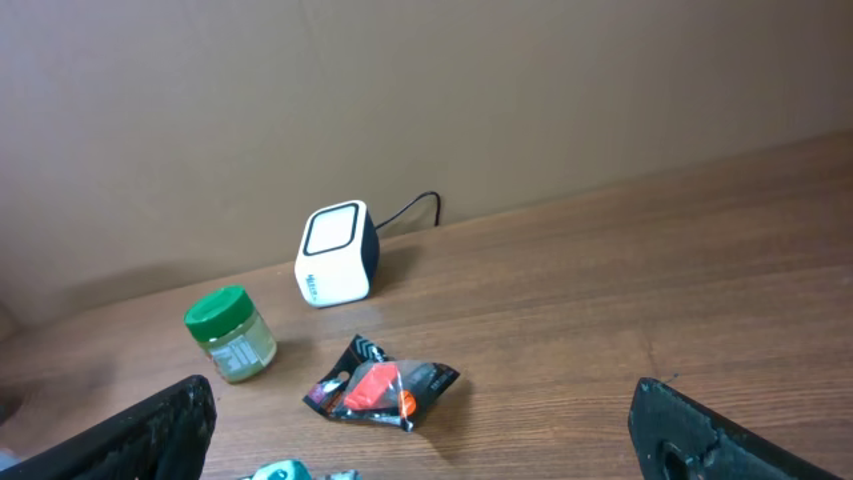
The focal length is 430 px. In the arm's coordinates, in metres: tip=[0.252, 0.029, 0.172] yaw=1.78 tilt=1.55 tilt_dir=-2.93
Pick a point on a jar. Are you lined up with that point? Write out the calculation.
Jar: at (229, 331)
Spot straight below the gripper: below the picture
Error right in the picture ≈ -0.243 m
Error up in the picture ≈ 0.275 m
Picture right, in the arm's axes = (cos(yaw), sin(yaw)) = (cos(1.78), sin(1.78)) = (-0.208, 0.978)
Picture up, in the arm's axes = (-sin(yaw), cos(yaw)) = (-0.978, -0.208)
Move = error right × picture right + error up × picture up = -0.243 × (-0.208, 0.978) + 0.275 × (-0.978, -0.208) = (-0.218, -0.295) m
Goal = tip + move = (0.252, 0.029) + (-0.218, -0.295) = (0.034, -0.266) m
Length of the move = √((-0.218)² + (-0.295)²) = 0.367 m
Lined up (within 0.02 m)? 0.367 ≥ 0.02, so no
